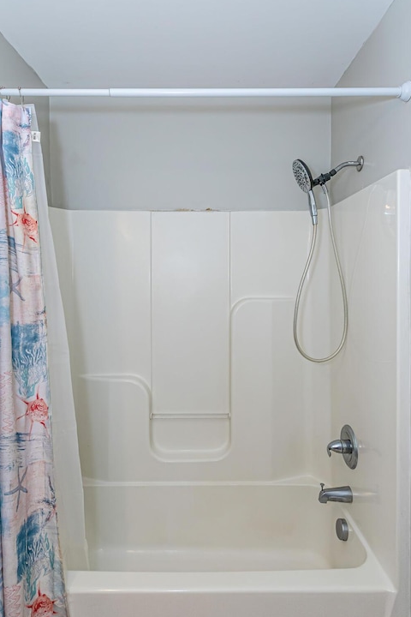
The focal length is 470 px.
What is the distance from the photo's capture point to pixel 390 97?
5.16ft

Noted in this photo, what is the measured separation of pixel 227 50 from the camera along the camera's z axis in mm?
1906

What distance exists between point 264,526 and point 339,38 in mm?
2248

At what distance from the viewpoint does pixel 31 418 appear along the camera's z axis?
4.98 ft

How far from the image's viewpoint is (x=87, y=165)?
8.13 ft

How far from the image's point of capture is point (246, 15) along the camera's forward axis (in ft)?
5.42

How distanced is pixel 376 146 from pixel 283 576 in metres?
1.57

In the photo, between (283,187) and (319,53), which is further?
(283,187)

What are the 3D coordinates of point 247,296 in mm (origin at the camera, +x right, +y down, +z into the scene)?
(213, -66, 2440)

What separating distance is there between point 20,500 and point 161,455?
103cm

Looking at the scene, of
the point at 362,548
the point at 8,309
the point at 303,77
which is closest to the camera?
the point at 8,309

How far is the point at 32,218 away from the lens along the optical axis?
150 cm

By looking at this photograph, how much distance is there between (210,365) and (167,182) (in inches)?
38.7

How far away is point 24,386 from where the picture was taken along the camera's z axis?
59.3 inches

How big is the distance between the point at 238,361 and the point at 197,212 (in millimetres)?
791

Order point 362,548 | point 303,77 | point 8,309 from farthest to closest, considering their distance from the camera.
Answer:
point 303,77, point 362,548, point 8,309

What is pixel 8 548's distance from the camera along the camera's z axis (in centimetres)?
143

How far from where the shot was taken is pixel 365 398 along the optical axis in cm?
186

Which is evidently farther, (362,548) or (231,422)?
(231,422)

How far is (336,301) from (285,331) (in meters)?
0.31

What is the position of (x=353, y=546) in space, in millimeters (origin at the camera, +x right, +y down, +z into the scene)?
(579, 930, 1904)

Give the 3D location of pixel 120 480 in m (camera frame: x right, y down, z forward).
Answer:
(-0.43, 0.87, 2.45)

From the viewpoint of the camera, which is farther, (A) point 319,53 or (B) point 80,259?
(B) point 80,259
